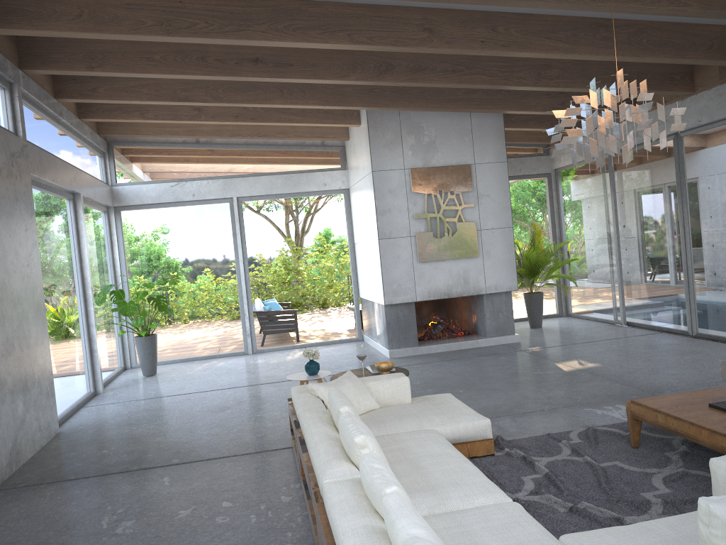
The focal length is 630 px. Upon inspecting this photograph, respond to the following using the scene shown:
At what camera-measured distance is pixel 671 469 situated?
3979mm

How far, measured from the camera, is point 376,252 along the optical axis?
30.2ft

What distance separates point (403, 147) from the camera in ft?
29.5

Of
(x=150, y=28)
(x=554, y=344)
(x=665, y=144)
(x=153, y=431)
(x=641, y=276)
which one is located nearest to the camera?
(x=665, y=144)

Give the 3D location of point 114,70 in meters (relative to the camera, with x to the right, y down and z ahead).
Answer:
(-2.61, -2.12, 6.61)

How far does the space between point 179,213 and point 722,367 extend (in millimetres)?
8634

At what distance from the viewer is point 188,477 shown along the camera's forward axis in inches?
186

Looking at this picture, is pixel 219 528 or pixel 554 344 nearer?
pixel 219 528

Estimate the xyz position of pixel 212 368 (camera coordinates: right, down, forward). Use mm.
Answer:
(-2300, 1466, 9597)

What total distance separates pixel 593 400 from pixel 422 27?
3844 millimetres

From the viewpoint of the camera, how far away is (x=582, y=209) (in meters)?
10.9

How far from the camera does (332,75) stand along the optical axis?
7.02 m

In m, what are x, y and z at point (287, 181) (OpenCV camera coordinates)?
(-1.30, -1.56, 10.79)

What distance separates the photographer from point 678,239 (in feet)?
28.3

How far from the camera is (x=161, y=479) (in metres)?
4.74

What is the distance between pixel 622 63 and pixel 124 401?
7.37m

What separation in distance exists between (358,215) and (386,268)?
5.51 feet

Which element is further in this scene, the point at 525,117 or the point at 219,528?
the point at 525,117

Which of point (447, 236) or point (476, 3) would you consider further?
point (447, 236)

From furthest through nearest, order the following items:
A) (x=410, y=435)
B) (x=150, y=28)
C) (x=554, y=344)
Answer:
(x=554, y=344)
(x=150, y=28)
(x=410, y=435)

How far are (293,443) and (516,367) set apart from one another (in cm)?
359

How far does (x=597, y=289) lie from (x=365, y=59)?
5.94 m

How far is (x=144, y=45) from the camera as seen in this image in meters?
6.66
